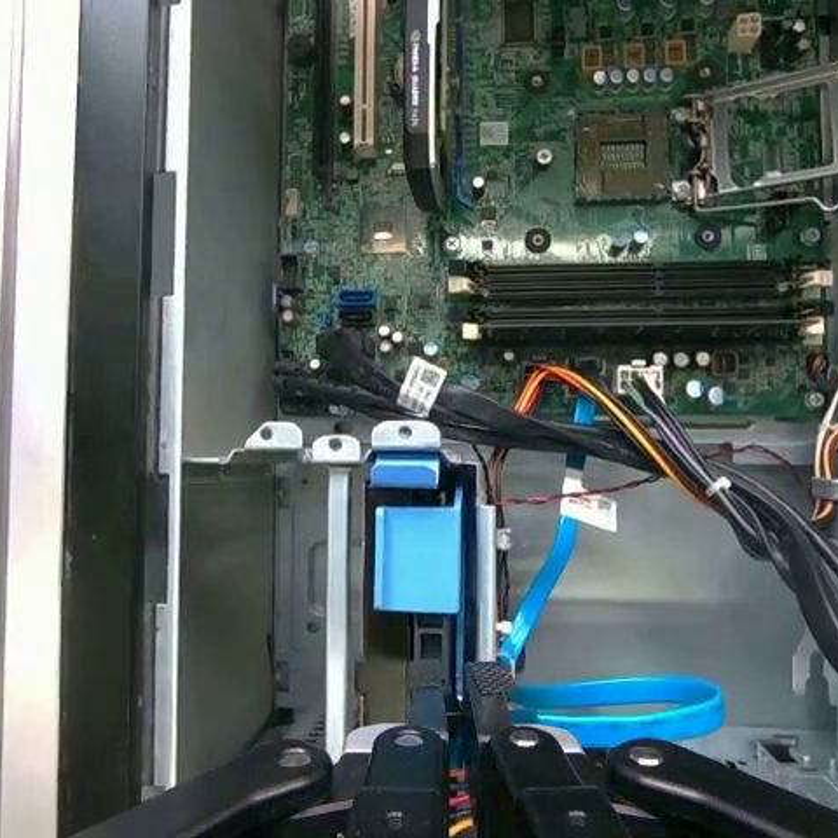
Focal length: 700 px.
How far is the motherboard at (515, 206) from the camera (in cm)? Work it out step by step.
Real size ≈ 24.1 cm
Edge pixels: (283, 203), (824, 212)
Size in pixels = √((824 − 283)² + (212 − 203)²) = 541 px
Depth = focal length × real size ÷ size in pixels = 700 × 24.1 ÷ 541 = 31.2 cm
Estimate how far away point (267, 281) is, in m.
0.303
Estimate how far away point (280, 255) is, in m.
0.315
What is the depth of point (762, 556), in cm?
24.9
